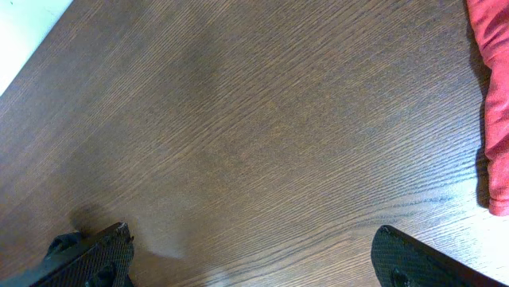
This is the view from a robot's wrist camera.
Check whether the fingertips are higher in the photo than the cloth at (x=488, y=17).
No.
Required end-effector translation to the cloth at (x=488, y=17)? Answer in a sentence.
In gripper coordinates, the offset from the fingertips to the cloth at (x=488, y=17) is 7.2 inches right, 3.0 inches up and 5.9 inches forward.
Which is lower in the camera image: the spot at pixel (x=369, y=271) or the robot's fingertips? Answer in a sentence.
The spot at pixel (x=369, y=271) is lower in the camera image.
